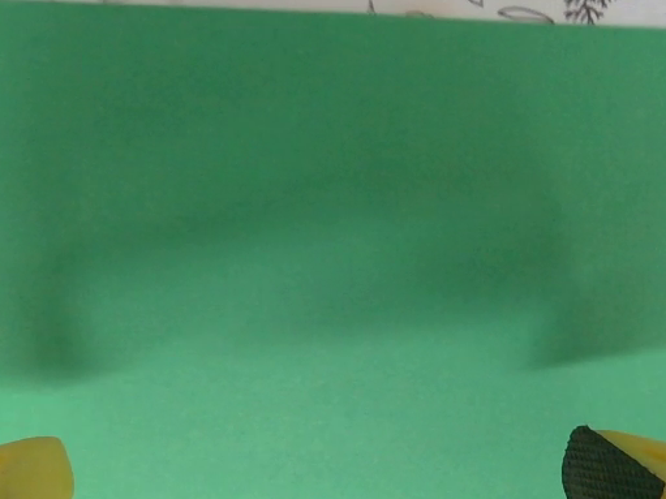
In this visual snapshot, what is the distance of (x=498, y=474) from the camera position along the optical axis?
11.9 centimetres

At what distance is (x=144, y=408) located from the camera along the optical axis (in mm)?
109

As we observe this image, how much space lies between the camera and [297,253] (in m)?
0.102

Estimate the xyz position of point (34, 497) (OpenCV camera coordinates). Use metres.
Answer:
(-0.048, 0.040, 0.079)

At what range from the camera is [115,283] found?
0.333 ft

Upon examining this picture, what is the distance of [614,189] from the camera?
102 mm

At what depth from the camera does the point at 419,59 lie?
0.094 m

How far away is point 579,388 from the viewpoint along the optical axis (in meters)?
0.114

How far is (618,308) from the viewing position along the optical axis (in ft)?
0.358

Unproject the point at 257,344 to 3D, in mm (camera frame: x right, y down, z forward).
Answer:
(-16, 20, 107)

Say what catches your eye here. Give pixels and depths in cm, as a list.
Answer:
- green sheet [312, 210]: 10.0 cm

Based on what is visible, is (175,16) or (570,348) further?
(570,348)

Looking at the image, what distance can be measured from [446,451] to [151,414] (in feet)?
0.220

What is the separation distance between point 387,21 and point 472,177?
0.108 feet

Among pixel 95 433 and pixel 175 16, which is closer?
pixel 175 16

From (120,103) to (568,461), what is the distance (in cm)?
10.6

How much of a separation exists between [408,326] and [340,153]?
3.9 cm
